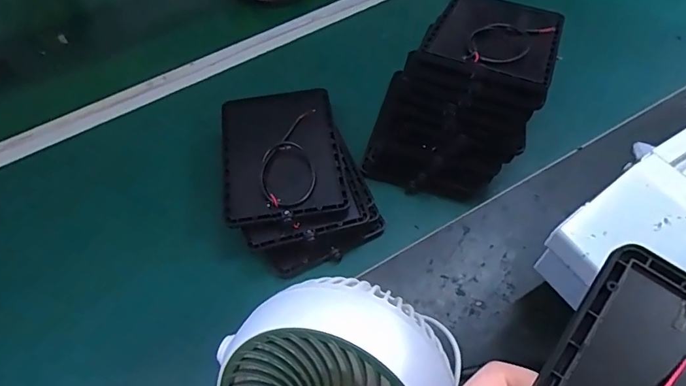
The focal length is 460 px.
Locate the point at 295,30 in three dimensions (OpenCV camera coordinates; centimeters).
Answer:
(-6.9, -23.5, 65.5)

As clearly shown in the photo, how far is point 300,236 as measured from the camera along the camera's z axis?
0.418 metres

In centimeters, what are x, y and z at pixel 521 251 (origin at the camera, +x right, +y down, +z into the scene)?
(16.3, 5.4, 42.7)

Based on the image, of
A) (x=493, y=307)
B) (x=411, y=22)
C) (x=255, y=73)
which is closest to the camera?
(x=493, y=307)

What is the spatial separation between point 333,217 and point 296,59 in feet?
1.095

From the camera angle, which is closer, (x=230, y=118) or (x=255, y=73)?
(x=230, y=118)

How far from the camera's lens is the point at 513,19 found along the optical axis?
18.86 inches

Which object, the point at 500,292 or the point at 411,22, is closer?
the point at 500,292

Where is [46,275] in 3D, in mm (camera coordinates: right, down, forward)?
(-469, 131, 698)

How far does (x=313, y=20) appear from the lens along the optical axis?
663mm

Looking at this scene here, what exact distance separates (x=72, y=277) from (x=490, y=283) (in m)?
0.628

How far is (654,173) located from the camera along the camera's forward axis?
28.8 centimetres

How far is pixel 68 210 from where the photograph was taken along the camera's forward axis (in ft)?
2.082

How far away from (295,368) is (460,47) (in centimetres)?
32.5

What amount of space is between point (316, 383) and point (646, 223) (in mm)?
218

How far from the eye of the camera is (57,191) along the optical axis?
0.594 metres

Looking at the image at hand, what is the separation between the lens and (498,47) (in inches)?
17.25

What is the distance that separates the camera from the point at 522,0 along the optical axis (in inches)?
28.35

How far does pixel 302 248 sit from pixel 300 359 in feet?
0.574

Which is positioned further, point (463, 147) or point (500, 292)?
point (463, 147)

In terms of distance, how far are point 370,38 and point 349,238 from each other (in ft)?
1.287

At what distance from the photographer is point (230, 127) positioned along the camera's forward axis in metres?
0.476

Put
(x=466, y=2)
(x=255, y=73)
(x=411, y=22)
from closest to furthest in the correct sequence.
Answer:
(x=466, y=2), (x=255, y=73), (x=411, y=22)
